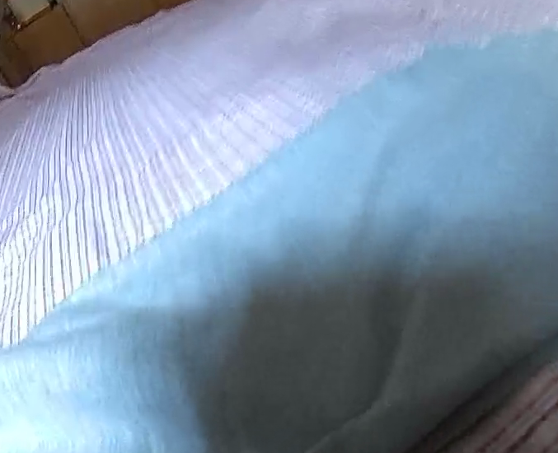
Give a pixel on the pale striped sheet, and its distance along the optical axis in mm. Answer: (147, 85), 552mm
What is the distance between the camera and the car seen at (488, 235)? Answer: The camera can't see the car from here.
